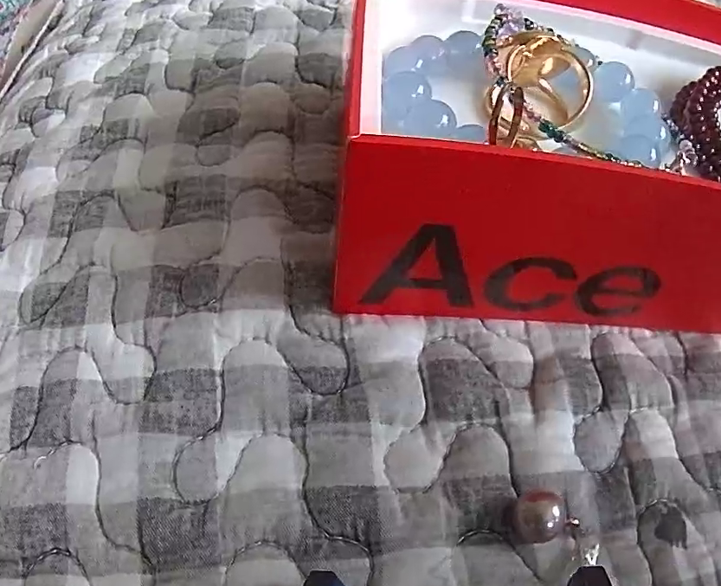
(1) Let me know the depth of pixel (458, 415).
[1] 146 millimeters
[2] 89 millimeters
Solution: 1
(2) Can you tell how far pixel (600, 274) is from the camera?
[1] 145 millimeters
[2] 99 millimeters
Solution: 1
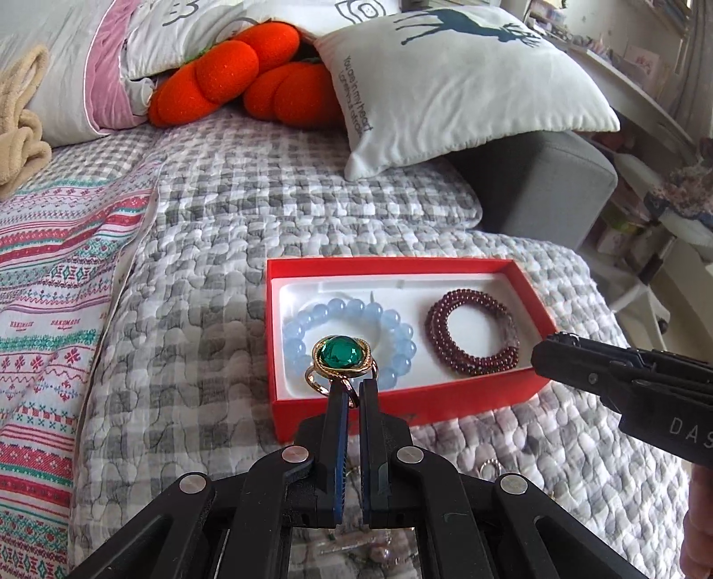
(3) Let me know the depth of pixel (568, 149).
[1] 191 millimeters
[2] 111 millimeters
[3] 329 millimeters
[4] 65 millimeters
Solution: 3
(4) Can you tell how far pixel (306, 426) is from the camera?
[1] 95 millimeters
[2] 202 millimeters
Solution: 1
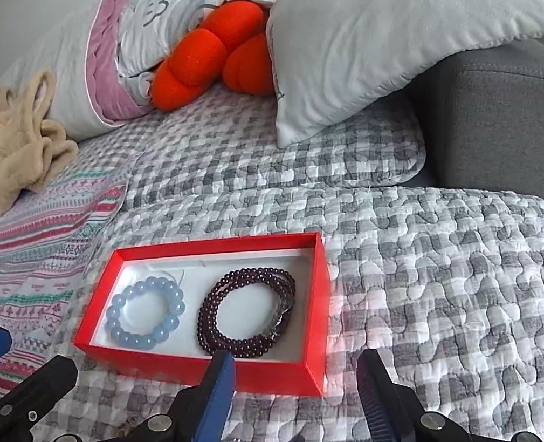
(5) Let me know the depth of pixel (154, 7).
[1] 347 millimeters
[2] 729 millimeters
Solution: 2
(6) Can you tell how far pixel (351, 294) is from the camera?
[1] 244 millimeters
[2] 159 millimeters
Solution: 1
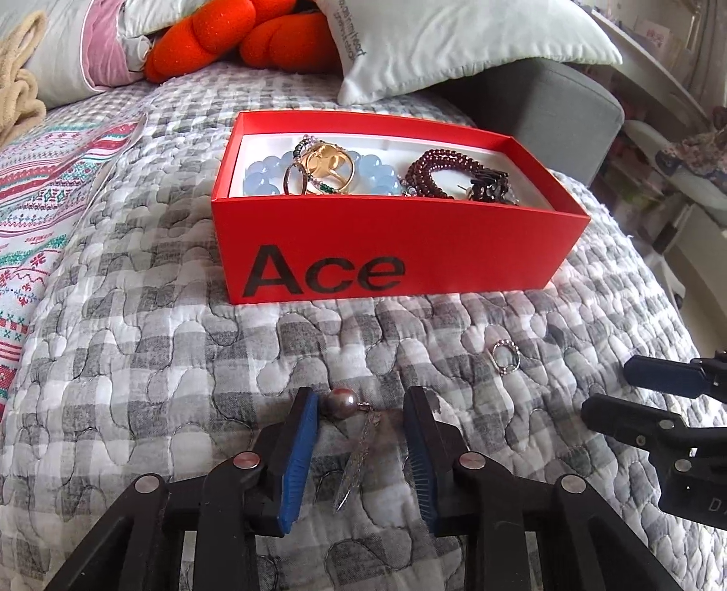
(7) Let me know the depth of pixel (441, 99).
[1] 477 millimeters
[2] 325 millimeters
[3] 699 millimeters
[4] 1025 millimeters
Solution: 1
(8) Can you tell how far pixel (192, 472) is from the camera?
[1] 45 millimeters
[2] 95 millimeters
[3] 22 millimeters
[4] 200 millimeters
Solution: 2
